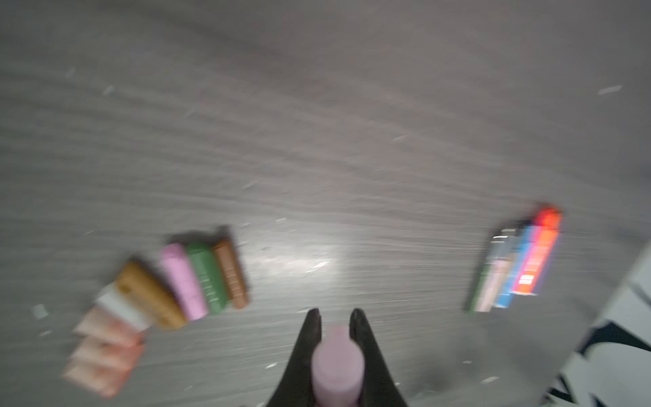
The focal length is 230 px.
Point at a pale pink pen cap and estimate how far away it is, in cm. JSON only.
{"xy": [337, 358], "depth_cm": 6.1}
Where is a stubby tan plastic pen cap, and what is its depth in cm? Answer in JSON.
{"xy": [136, 284], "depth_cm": 15.1}
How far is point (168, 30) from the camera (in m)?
0.121
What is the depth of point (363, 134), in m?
0.175
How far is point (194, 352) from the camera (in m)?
0.197
